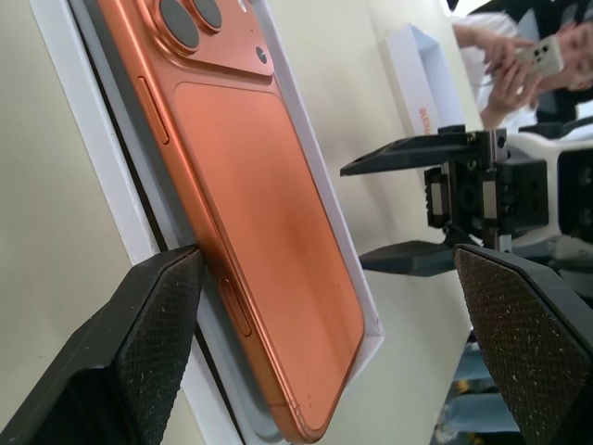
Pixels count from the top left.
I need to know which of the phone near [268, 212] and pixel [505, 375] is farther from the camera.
the phone near [268, 212]

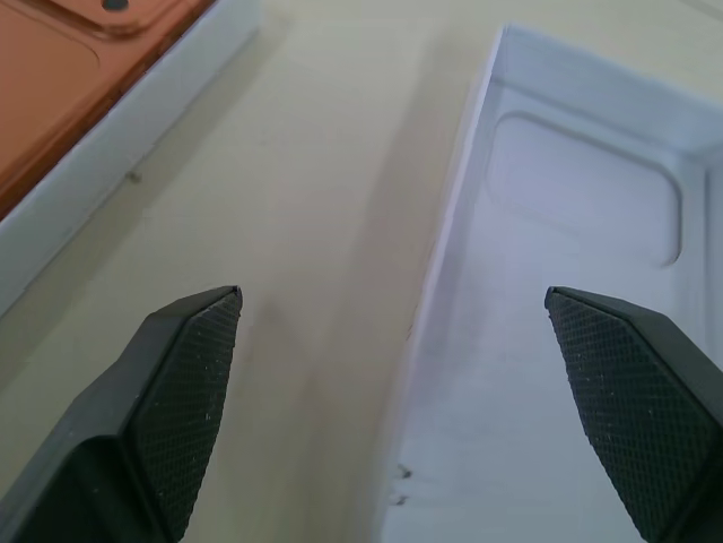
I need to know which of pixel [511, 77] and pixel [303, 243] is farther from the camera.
pixel [511, 77]

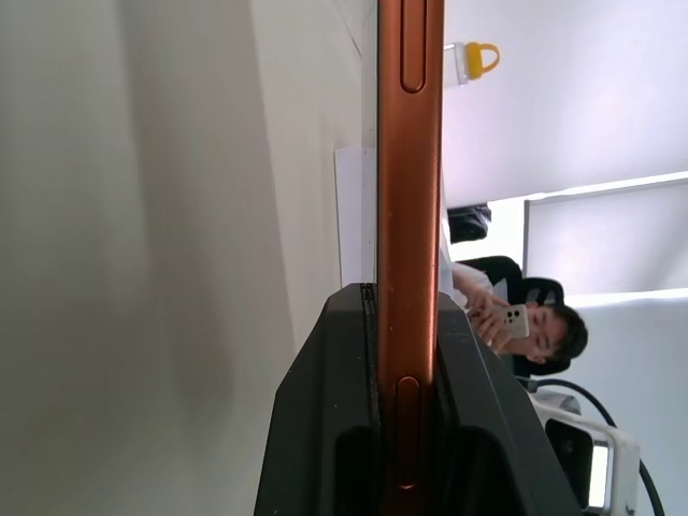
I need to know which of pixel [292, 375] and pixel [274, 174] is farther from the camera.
pixel [274, 174]

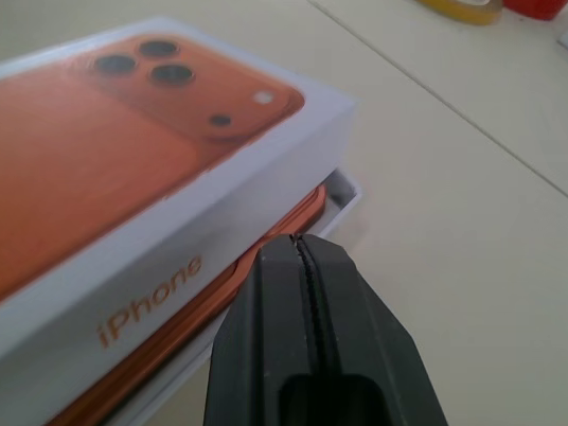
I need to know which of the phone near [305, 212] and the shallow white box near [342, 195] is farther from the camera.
the shallow white box

